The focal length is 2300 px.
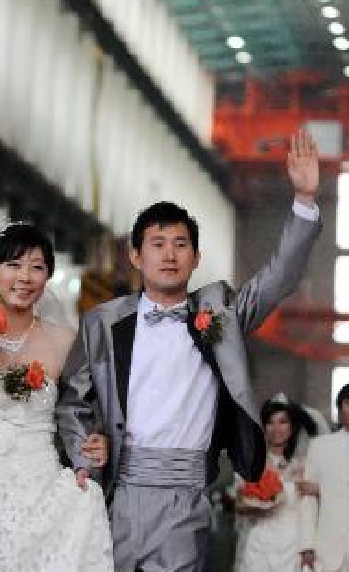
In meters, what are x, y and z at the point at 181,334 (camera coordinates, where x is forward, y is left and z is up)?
(6.68, -0.02, -0.14)

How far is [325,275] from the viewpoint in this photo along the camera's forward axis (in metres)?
44.9

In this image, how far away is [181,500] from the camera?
6612mm

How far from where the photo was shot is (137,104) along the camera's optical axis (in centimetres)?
3376

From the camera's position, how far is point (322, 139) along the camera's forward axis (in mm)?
39181

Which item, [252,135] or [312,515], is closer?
[312,515]

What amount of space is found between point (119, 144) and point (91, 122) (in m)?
2.03

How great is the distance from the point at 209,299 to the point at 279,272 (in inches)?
9.4

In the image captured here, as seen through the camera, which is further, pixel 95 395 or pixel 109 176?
pixel 109 176

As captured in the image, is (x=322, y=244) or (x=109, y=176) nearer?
(x=109, y=176)

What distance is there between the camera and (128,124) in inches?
1294

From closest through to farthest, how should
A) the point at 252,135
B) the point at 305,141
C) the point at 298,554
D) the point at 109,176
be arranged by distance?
the point at 305,141 < the point at 298,554 < the point at 109,176 < the point at 252,135

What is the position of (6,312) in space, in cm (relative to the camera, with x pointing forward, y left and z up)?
(691, 50, -8)

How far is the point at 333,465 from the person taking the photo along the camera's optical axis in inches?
448

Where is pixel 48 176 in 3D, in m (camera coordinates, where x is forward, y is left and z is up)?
(27.13, 1.48, 1.29)

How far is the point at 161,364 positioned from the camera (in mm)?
6665

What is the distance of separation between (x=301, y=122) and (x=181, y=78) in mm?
3080

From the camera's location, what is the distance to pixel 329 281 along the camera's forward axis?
147 feet

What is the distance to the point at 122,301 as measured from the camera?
22.2 feet

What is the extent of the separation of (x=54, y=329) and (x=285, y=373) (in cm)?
3655

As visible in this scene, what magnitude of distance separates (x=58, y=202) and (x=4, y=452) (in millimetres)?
21125

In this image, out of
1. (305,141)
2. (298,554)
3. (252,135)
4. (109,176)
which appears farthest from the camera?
(252,135)

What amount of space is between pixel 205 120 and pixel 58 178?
1218cm
